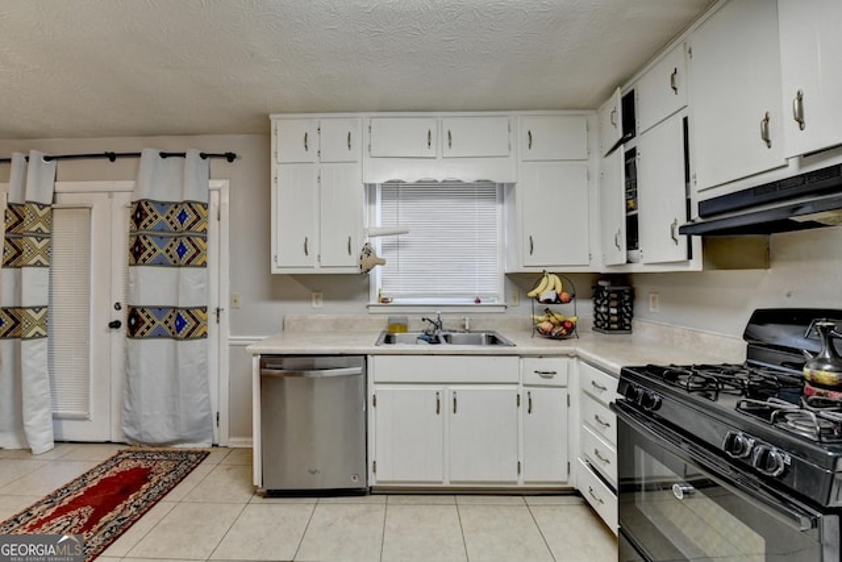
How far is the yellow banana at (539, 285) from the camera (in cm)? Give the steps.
Endpoints: (549, 272), (529, 297)
True size ≈ 20.6 cm
Size in the image = √((549 - 529)² + (297 - 272)²) = 32 px
Focal length ≈ 400 px
Depth = focal length × true size / size in the image = 400 × 20.6 / 32 = 257.5 cm
